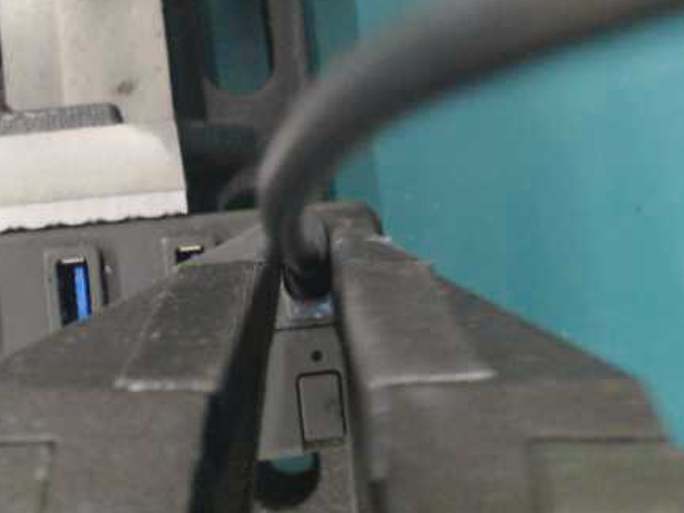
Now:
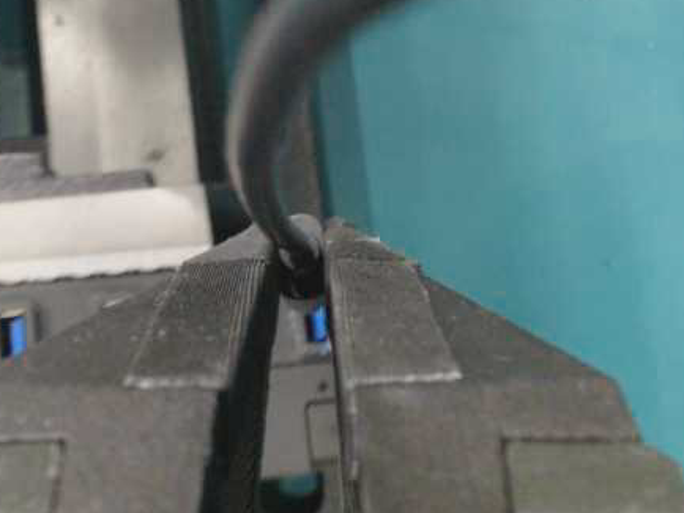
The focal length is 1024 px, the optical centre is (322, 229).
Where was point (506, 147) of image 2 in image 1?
[524, 81]
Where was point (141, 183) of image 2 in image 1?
[105, 119]
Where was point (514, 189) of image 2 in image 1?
[532, 129]
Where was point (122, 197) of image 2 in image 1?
[82, 135]
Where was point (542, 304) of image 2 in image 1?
[563, 258]
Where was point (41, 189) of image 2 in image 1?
out of view
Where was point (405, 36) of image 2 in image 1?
out of view
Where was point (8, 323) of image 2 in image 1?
out of view
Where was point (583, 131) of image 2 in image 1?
[611, 64]
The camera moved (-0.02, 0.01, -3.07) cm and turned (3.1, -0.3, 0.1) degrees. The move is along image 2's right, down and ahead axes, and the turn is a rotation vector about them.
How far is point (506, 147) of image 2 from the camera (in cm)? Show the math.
Same point in image 1: (524, 81)
Lens distortion: small
Corrected for the turn = (524, 81) rotated by (-3.1, 0.3, -0.1) degrees = (528, 137)
Shift in x = 528 - 506 = 22 px
Pixels from centre = 528 - 322 = 206 px
Depth = (focal length * move right - pixels from centre * move ahead) / shift = (1024 * (-0.02) - 206 * (-3.07)) / 22 = (-20.48 - (-632.42)) / 22 = 611.94 / 22 = 27.8 cm
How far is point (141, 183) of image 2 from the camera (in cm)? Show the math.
Same point in image 1: (105, 119)
Lens distortion: small
Corrected for the turn = (105, 119) rotated by (-3.1, 0.3, -0.1) degrees = (111, 175)
Shift in x = 111 - 141 = -30 px
Pixels from centre = 111 - 322 = -211 px
Depth = (focal length * move right - pixels from centre * move ahead) / shift = (1024 * (-0.02) - (-211) * (-3.07)) / (-30) = (-20.48 - 647.77) / (-30) = -668.25 / (-30) = 22.3 cm
